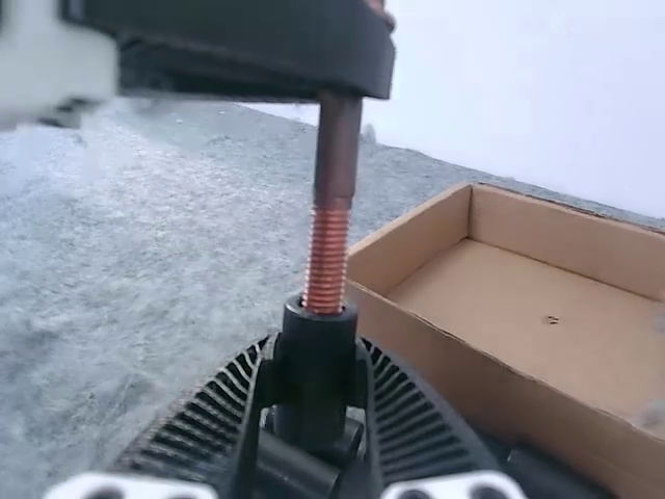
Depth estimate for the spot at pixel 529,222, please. Approx. 32.4 centimeters
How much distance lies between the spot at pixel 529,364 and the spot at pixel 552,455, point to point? Approx. 7.4 centimeters
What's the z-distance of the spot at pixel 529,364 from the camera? Approx. 25.5 centimeters
